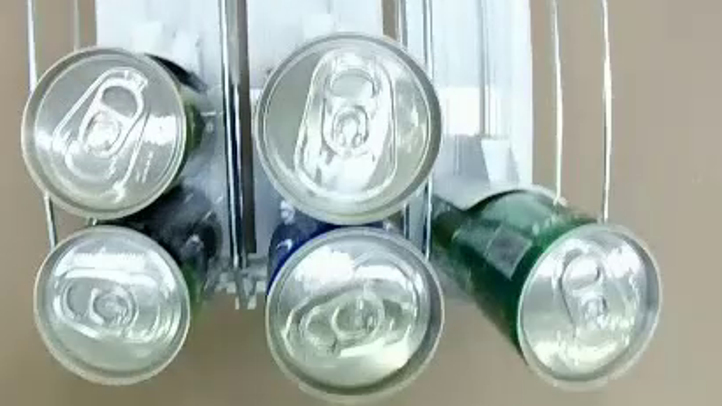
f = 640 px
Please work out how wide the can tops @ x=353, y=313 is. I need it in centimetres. 5.1 cm.
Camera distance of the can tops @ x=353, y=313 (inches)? 7.0 in.
